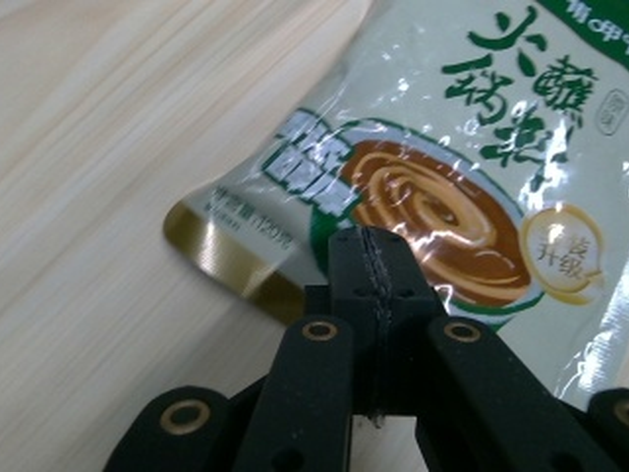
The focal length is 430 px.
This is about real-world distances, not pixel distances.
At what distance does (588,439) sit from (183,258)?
0.324ft

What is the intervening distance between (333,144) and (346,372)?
84 millimetres

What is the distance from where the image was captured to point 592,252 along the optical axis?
0.426 feet

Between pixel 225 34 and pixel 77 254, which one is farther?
pixel 225 34

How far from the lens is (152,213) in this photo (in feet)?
0.40

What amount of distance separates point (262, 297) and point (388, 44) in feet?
0.32

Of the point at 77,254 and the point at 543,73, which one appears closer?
the point at 77,254

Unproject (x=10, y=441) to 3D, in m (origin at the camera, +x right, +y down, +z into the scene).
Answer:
(-0.071, 0.048, 0.101)

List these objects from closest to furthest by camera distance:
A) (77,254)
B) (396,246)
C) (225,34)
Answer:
(396,246)
(77,254)
(225,34)

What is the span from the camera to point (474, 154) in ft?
0.43

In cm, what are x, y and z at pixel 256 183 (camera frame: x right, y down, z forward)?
(-1.7, -1.5, 12.5)

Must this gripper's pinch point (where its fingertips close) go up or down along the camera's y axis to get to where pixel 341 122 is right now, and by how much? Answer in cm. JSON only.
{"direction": "up", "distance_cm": 4.3}

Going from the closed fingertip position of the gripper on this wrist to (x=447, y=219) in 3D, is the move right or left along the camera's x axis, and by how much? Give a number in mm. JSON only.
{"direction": "right", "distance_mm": 27}

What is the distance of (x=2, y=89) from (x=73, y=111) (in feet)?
0.07

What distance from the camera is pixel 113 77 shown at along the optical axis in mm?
132

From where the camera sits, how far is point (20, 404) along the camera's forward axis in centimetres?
10.4

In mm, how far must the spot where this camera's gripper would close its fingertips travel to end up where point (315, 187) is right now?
28

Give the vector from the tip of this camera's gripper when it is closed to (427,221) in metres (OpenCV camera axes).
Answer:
(0.021, -0.012, 0.012)

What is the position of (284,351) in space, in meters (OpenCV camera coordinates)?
(-0.005, 0.018, 0.066)

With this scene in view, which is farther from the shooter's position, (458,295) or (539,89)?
(539,89)

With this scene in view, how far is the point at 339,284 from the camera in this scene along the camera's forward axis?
0.08 m

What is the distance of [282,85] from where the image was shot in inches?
5.40

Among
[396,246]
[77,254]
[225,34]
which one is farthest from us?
[225,34]

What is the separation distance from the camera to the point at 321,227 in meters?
0.12

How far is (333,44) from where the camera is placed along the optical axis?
0.14 m

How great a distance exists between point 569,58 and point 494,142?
49 mm
